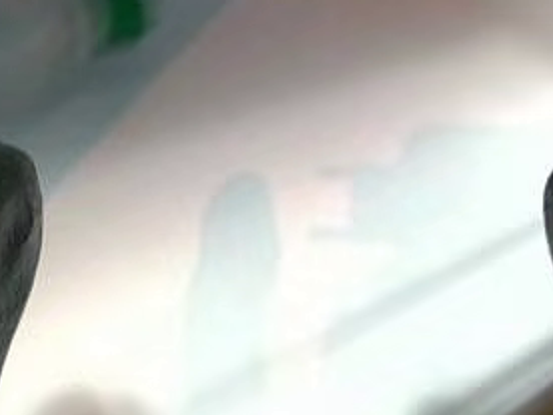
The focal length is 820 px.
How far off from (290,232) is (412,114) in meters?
0.075

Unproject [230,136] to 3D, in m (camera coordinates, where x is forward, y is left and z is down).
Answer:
(0.252, 0.014, -0.022)

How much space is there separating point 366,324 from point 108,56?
12.4 centimetres

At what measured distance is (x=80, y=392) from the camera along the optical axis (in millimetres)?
182

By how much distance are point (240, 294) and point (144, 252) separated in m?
0.027

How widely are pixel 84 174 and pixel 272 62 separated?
8.8cm

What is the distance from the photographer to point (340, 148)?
257 millimetres

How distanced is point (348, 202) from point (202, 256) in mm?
49

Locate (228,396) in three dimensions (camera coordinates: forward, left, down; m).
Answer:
(0.189, 0.011, 0.042)

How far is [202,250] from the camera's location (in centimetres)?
21.7

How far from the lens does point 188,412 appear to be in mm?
184

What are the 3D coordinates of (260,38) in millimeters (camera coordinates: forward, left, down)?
(293, 6, -62)

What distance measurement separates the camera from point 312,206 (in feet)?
0.775

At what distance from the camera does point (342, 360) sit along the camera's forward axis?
201 mm

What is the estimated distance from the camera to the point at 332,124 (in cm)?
26.5

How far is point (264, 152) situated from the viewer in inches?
9.82

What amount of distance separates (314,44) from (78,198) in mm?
118

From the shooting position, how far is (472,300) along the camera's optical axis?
8.71 inches
